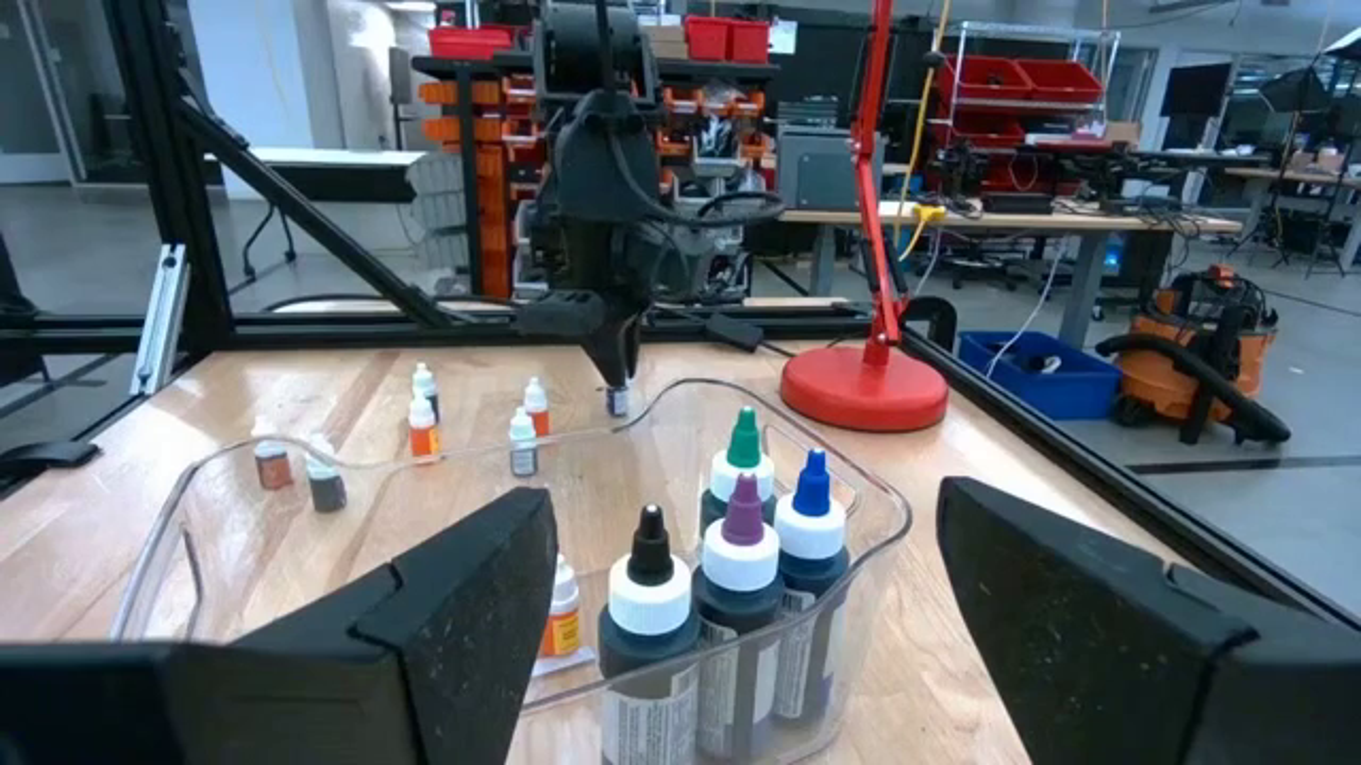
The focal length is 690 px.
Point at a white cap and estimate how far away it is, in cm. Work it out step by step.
Pixel: (649, 606)
Edge pixels: (609, 595), (690, 595)
Span in the image = 690 - 609 = 81 px
True span ≈ 2.7 cm
Depth = focal length · true span / span in the image = 690 · 2.7 / 81 = 23.0 cm
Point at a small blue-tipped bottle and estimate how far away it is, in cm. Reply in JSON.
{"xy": [811, 513], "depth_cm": 26.7}
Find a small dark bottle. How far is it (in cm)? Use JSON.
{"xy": [738, 591], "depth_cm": 24.5}
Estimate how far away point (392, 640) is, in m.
0.059
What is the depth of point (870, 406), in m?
0.562
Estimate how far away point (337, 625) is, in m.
0.061
